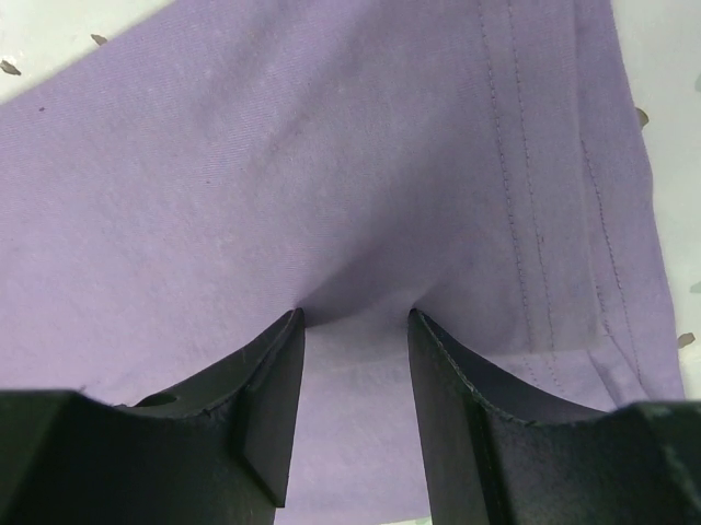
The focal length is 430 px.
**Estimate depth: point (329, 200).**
About 13.8 centimeters.

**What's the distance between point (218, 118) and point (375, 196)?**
About 5.3 centimeters.

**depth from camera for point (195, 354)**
About 18.4 centimeters.

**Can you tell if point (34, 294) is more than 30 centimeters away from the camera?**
No.

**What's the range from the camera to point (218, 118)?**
About 13.0 centimeters.

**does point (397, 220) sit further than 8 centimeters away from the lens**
Yes.

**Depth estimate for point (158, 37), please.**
About 12.0 centimeters.

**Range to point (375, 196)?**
About 13.4 centimeters.

